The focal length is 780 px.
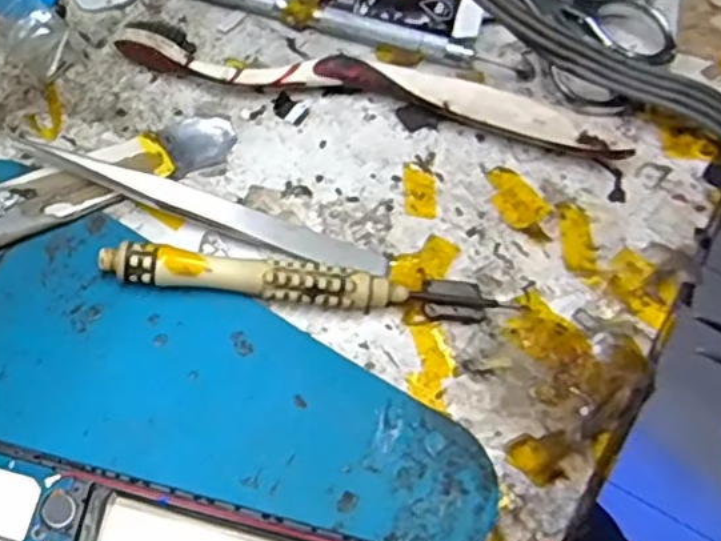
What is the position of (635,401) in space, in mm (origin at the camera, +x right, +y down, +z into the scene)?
(78, 39, 252)

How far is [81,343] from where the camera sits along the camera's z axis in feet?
0.741

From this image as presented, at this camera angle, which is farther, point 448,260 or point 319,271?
point 448,260

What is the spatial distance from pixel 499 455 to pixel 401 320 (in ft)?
0.156

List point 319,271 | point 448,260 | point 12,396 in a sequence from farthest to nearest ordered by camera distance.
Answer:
point 448,260 → point 319,271 → point 12,396

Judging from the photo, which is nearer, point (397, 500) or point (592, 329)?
point (397, 500)

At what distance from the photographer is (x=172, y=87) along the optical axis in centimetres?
27.8

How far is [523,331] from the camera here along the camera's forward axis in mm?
254

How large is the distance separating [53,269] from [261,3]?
13.2 centimetres

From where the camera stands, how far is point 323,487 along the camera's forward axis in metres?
0.220

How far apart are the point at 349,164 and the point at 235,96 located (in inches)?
1.92

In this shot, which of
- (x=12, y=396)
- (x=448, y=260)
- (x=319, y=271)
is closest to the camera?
(x=12, y=396)

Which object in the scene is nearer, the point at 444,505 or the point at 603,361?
the point at 444,505

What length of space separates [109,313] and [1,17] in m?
0.131

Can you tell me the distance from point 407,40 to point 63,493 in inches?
7.79

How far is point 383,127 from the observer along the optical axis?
0.937 feet

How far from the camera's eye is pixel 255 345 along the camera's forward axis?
23.5 cm

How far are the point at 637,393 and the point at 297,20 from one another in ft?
0.563

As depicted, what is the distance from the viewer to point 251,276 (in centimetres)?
23.6

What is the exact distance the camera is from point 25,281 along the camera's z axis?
0.231 meters

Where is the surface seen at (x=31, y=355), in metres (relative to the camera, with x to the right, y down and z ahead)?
(-0.098, 0.026, 0.220)

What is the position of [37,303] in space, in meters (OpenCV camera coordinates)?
(-0.100, 0.010, 0.229)

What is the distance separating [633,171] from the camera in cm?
29.3
